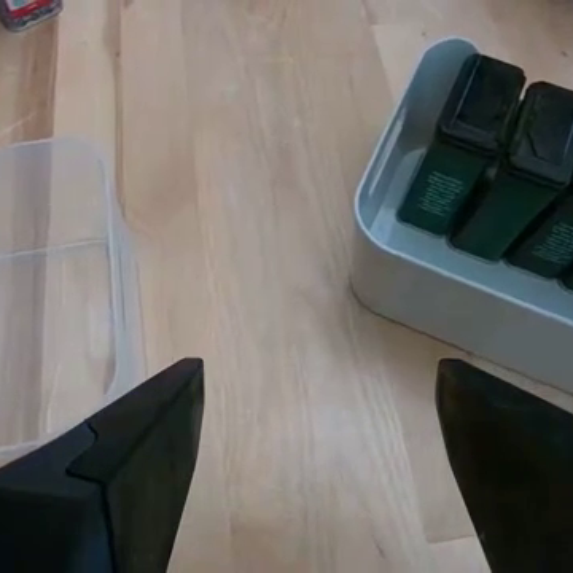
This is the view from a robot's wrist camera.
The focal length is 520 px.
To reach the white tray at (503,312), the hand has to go right.
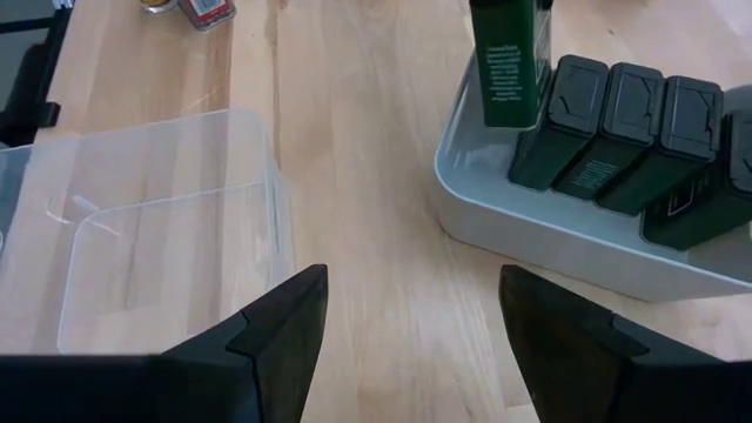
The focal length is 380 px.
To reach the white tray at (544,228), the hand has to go right.
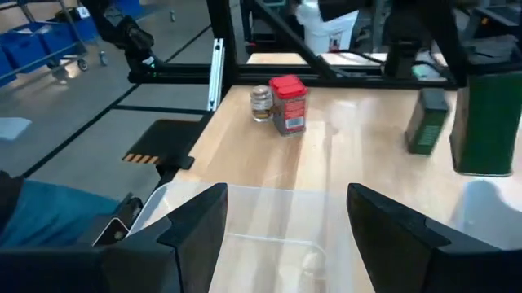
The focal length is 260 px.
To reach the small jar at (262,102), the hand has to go left.
